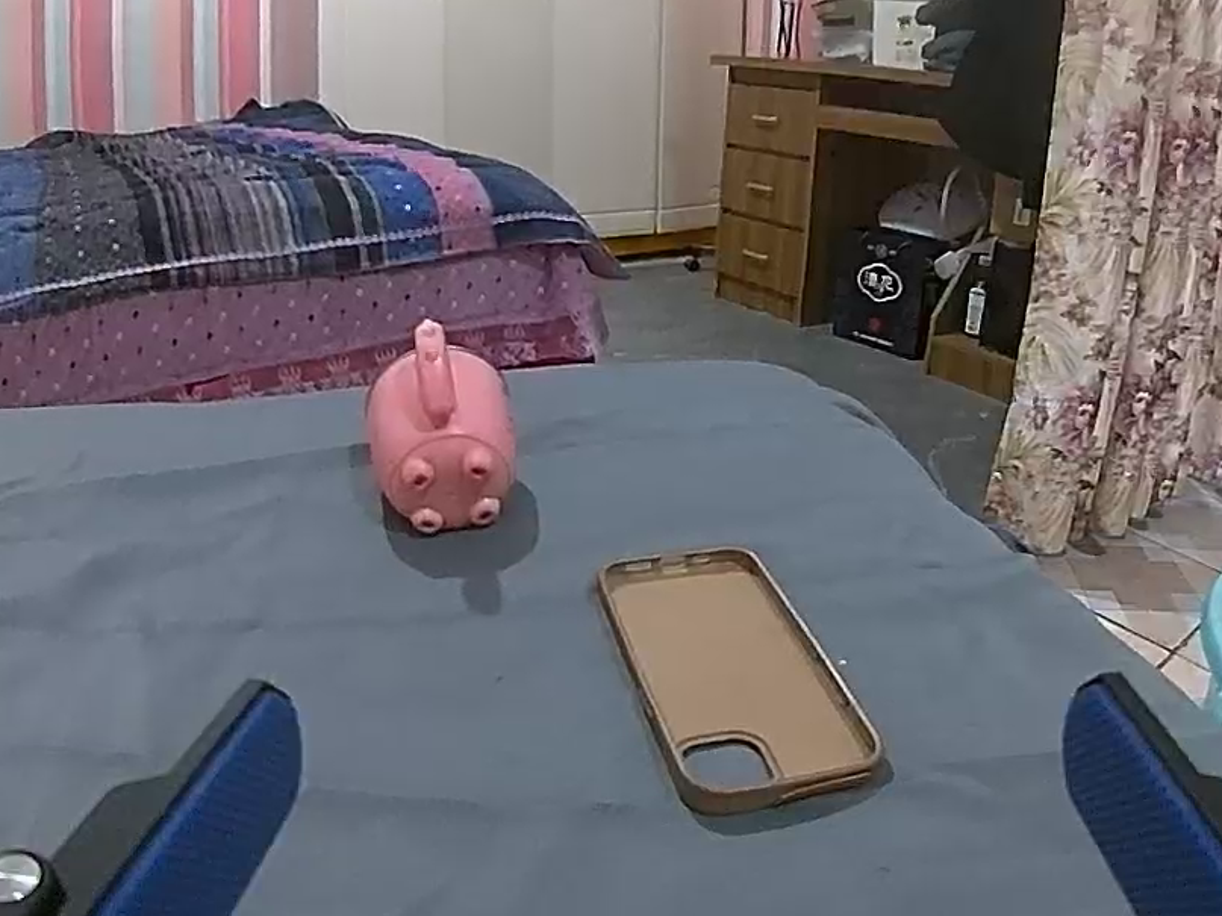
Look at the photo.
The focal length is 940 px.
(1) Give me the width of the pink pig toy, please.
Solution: 71 millimetres.
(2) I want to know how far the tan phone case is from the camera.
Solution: 368 millimetres.
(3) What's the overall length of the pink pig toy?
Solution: 102 millimetres.
